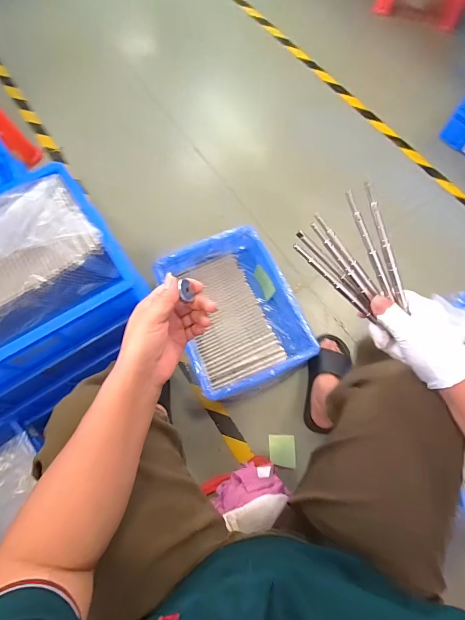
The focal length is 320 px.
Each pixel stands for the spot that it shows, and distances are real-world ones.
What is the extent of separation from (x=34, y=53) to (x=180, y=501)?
6.000 feet

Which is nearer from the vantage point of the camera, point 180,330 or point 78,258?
point 180,330

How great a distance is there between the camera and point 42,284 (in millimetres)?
526

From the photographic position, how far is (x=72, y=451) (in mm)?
320

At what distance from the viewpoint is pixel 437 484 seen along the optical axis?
0.372m

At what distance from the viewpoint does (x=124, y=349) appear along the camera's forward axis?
0.343 m

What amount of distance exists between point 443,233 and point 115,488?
1.197m

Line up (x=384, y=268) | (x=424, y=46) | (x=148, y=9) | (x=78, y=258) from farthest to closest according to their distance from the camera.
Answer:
(x=148, y=9)
(x=424, y=46)
(x=78, y=258)
(x=384, y=268)

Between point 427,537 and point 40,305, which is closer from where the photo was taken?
point 427,537

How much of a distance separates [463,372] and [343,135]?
1.188 m

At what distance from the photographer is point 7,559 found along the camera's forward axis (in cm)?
28.1

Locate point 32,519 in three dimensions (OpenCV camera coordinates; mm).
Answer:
(-186, 195, 295)

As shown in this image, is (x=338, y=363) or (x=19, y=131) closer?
(x=338, y=363)

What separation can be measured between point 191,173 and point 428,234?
842mm

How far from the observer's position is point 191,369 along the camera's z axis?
0.773m

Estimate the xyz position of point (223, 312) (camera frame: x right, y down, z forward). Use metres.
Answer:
(-0.025, 0.008, 0.900)

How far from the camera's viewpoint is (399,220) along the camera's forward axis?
3.764 feet

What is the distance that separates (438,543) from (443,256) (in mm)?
964

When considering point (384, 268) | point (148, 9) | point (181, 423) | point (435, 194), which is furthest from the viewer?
point (148, 9)

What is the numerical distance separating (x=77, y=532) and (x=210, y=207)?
3.168 ft

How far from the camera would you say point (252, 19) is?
4.311 feet

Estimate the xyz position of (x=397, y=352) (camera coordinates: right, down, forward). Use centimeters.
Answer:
(19.1, 4.9, 36.7)

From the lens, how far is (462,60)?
4.129 feet
